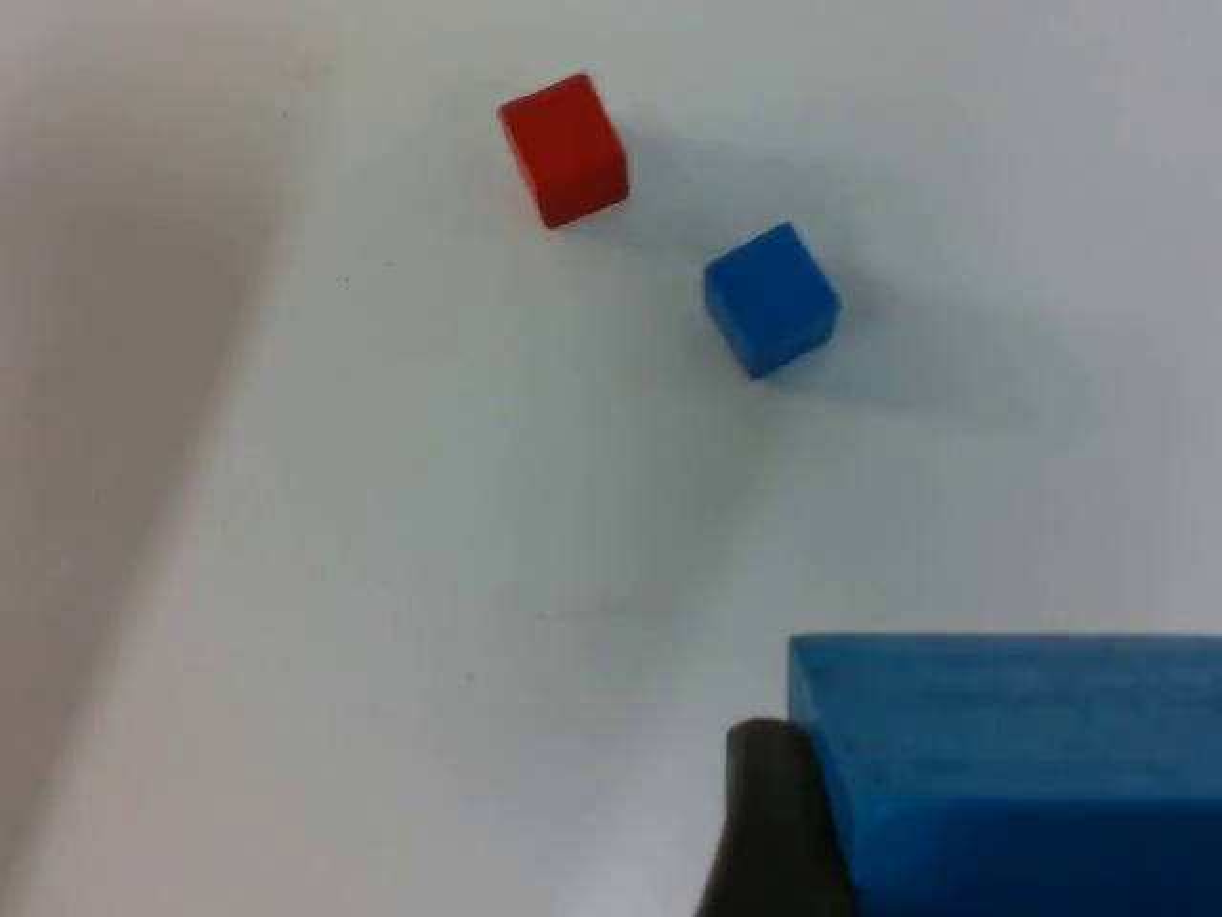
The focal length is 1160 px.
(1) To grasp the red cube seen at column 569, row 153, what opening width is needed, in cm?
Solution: 3 centimetres
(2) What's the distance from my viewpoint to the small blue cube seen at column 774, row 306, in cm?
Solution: 33 centimetres
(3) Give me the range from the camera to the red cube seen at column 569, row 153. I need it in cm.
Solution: 35 centimetres
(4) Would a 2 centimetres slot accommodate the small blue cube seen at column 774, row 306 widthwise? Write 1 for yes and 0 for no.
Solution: 0
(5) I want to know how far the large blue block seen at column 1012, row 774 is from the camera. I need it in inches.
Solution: 4 inches
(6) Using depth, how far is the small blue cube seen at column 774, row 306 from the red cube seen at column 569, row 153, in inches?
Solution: 3 inches
